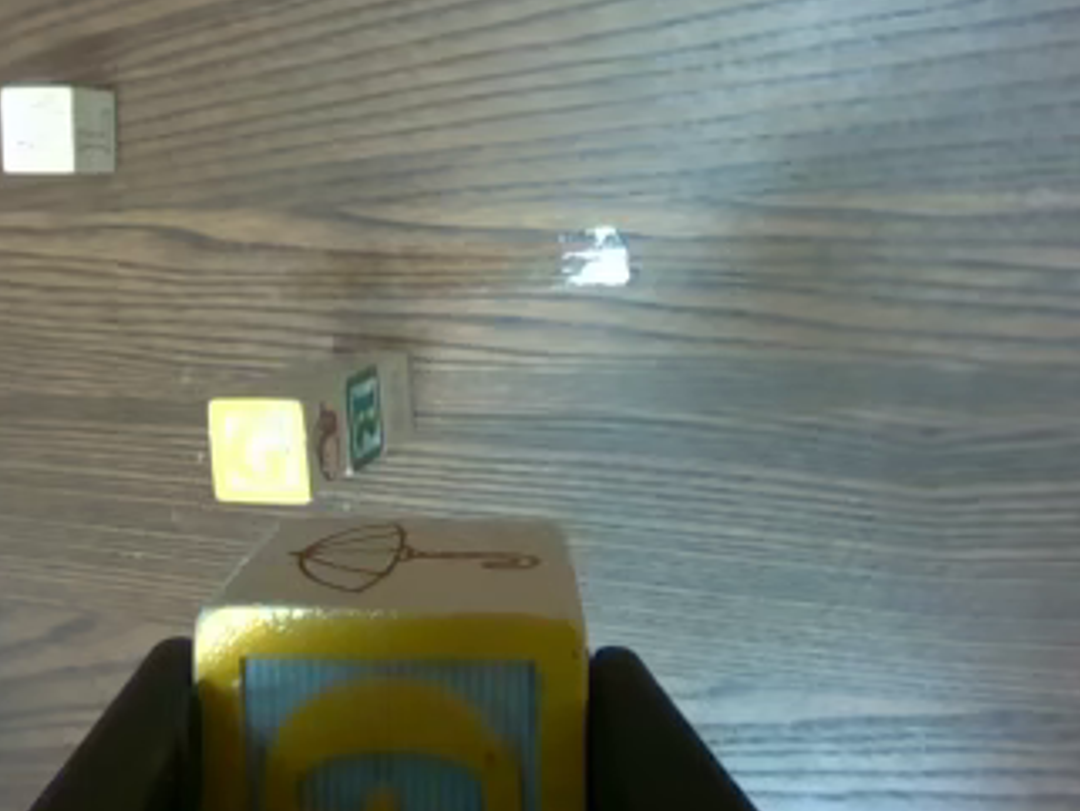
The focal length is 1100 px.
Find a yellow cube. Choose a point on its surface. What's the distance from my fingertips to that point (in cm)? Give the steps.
Where the fingertips would meet: at (428, 705), depth ≈ 9.5 cm
Yellow cube: at (391, 661), depth ≈ 8.3 cm
Ahead = object depth − fingertip depth = 8.3 − 9.5 = -1.2 cm
Right of the fingertips ≈ -0.3 cm
Down from the fingertips ≈ -0.8 cm
Distance = √(ahead² + right² + down²) = √((-1.2)² + (-0.3)² + (-0.8)²) = 1.5 cm
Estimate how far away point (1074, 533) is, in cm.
32.9
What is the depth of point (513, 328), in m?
0.375
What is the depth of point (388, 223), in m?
0.384
